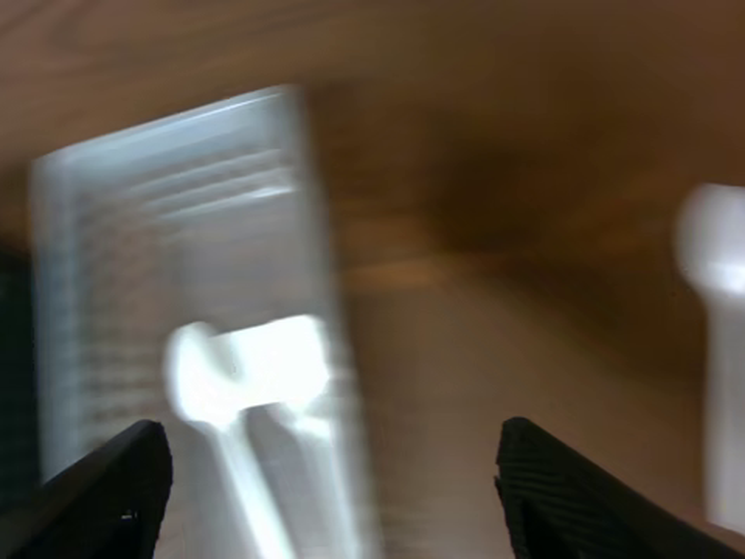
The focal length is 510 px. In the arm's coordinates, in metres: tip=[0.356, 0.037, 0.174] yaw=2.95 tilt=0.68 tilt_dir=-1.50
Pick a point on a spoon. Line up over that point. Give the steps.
Spoon: at (741, 255)
Where the gripper would land: (396, 418)
Error right in the image ≈ 0.177 m
Error up in the image ≈ 0.082 m
Image right, in the arm's axes = (cos(yaw), sin(yaw)) = (cos(2.95), sin(2.95)) = (-0.982, 0.190)
Image up, in the arm's axes = (-sin(yaw), cos(yaw)) = (-0.190, -0.982)
Move = error right * image right + error up * image up = 0.177 * (-0.982, 0.190) + 0.082 * (-0.190, -0.982) = (-0.189, -0.047) m
Target = tip + move = (0.356, 0.037) + (-0.189, -0.047) = (0.167, -0.010) m
Length of the move = sqrt((-0.189)^2 + (-0.047)^2) = 0.195 m
Already lined up (within 0.02 m)? 0.195 >= 0.02, so no
